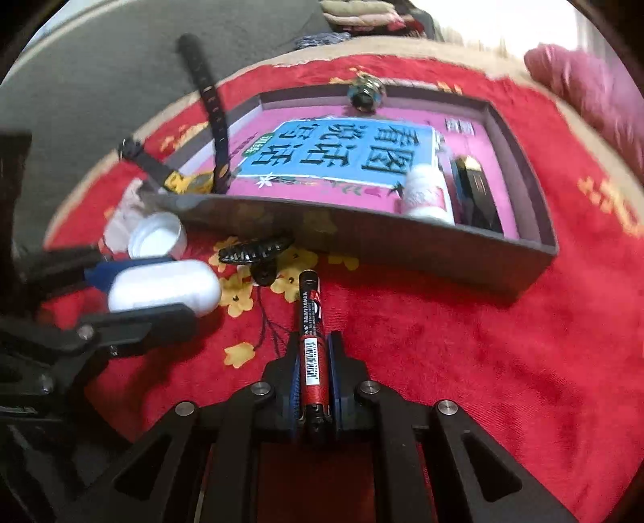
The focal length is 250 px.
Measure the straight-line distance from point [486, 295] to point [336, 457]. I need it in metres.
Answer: around 0.108 metres
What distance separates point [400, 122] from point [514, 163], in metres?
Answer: around 0.126 metres
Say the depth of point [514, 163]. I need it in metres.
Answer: around 0.127 metres
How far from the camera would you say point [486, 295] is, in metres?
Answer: around 0.110 metres
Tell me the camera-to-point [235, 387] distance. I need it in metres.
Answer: around 0.105 metres
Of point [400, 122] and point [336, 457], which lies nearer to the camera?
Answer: point [336, 457]
